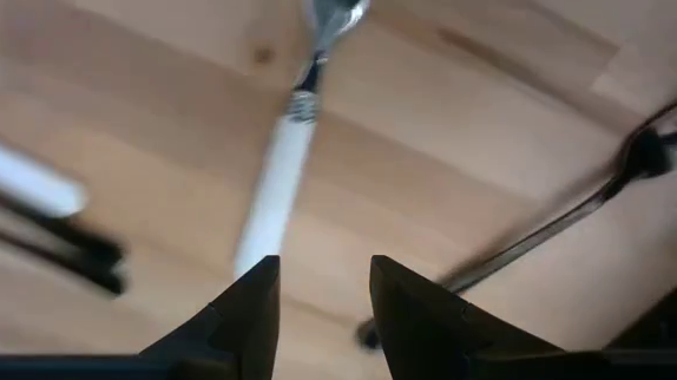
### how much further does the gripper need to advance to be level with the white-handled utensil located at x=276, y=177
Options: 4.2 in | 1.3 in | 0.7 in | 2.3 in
2.3 in

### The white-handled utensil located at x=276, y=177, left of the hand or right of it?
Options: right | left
left

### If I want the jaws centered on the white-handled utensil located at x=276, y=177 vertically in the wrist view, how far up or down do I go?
0.5 in up

